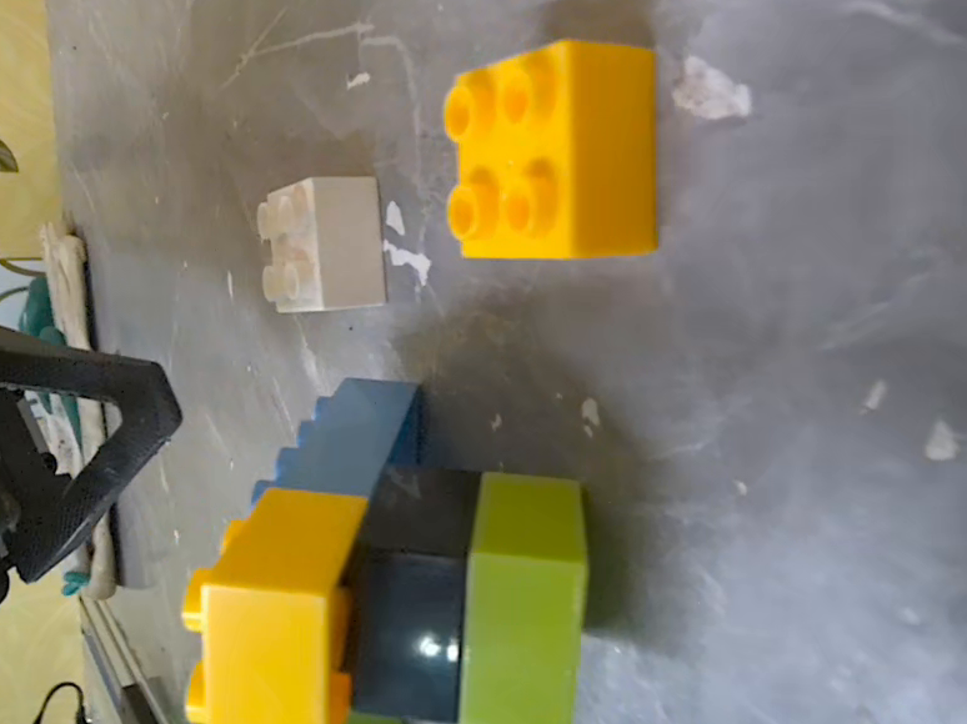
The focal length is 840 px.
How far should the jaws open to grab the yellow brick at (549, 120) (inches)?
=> 1.4 in
